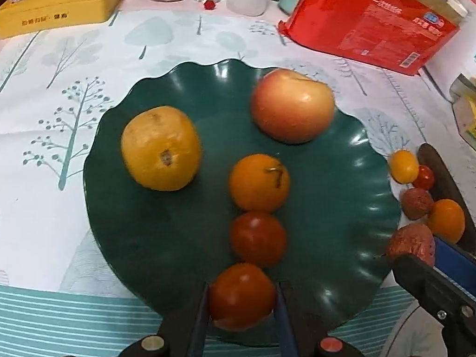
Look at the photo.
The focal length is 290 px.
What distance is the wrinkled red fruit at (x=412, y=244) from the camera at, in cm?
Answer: 13.4 cm
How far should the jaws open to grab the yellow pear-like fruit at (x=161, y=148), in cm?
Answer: 4.8 cm
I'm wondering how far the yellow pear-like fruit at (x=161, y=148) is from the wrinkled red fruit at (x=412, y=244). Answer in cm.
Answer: 15.2 cm
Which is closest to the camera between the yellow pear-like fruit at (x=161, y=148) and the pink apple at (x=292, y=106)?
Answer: the yellow pear-like fruit
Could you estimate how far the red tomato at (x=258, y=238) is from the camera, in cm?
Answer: 16.8 cm
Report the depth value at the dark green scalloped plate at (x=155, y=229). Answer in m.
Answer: 0.179 m
